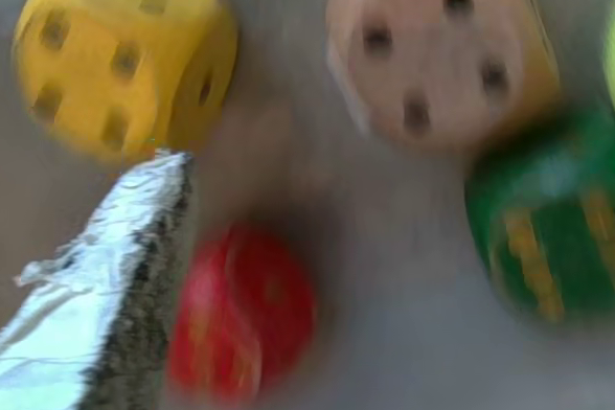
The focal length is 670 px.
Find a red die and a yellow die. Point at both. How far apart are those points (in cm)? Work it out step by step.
Red die: at (246, 305), depth ~ 23.8 cm
Yellow die: at (126, 44), depth ~ 19.9 cm
Gap in the image plane ~ 8.8 cm
Depth gap = 23.8 - 19.9 = 3.9 cm
Total distance = sqrt(gap in the image plane**2 + depth gap**2) = sqrt(8.8**2 + 3.9**2) = 9.6 cm
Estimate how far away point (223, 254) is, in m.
0.237
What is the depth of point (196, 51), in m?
0.203
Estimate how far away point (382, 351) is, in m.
0.298
